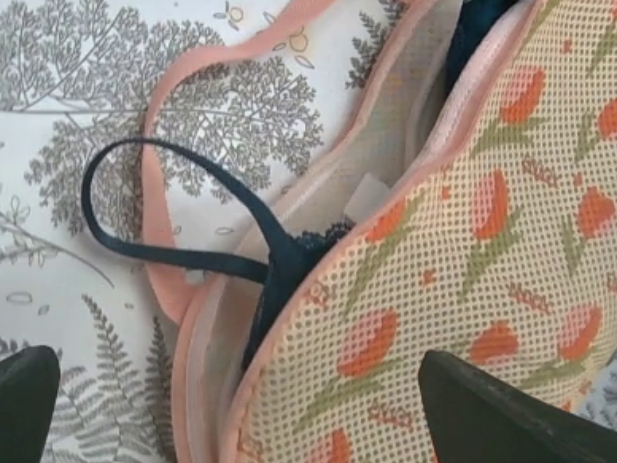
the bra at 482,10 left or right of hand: right
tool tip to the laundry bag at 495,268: 13.7 cm
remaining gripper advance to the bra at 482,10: 15.2 cm
